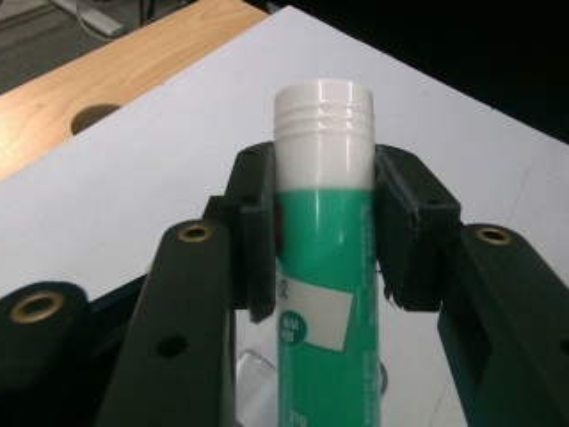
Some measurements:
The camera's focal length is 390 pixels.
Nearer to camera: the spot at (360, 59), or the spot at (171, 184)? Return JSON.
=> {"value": "spot at (171, 184)"}
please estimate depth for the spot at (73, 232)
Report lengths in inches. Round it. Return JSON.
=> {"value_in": 10}
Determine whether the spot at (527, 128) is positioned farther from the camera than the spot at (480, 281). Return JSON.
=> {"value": true}
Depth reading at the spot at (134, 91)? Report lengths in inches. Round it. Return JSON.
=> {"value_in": 14}
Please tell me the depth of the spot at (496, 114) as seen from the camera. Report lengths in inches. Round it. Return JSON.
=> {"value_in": 15}
